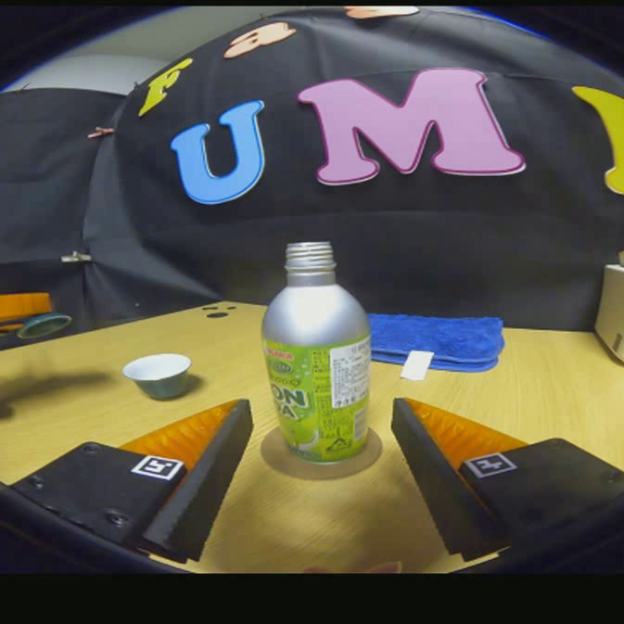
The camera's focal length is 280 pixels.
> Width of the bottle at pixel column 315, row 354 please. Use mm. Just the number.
61
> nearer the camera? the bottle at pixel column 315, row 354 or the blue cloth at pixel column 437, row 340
bottle
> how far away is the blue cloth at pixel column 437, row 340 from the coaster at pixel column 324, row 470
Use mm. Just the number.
268
